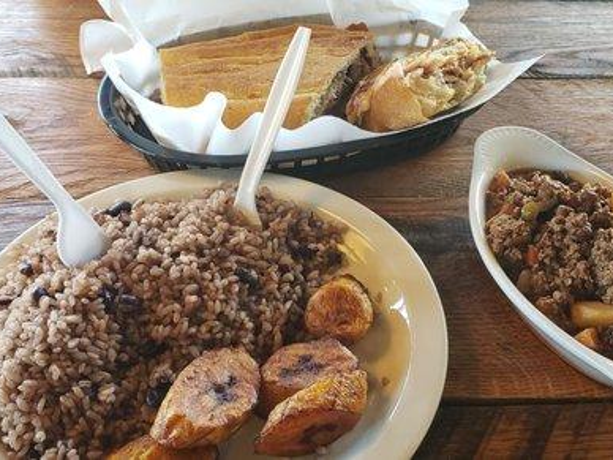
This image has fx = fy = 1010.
Looking through the camera, the black plastic basket is about 26.1 inches away.
A ruler laid along the black plastic basket would read about 9.0 inches.
